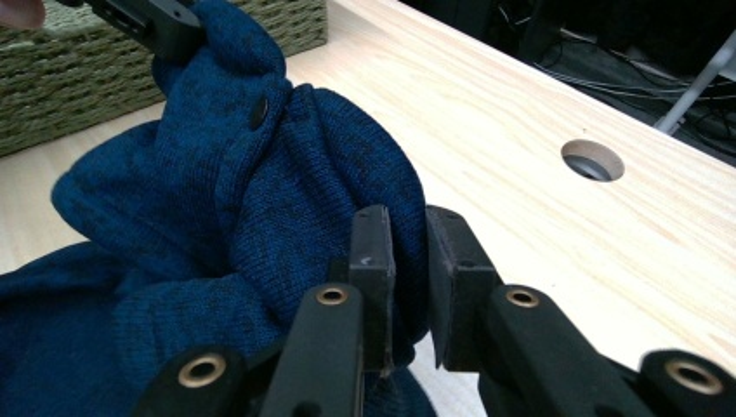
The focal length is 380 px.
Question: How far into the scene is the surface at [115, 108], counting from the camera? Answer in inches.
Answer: 13 in

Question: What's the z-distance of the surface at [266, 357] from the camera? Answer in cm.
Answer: 6 cm

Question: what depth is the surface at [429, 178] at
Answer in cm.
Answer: 29 cm

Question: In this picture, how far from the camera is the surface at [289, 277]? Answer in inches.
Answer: 4 in

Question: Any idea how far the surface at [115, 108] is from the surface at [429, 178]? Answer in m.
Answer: 0.27 m

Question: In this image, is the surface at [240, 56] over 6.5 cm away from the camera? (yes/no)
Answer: yes

